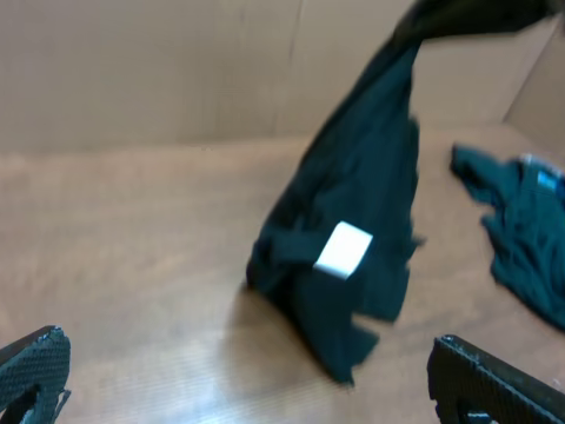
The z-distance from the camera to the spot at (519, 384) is 2.8 in.
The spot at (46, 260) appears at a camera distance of 17.6 in.
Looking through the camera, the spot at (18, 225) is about 18.7 in away.
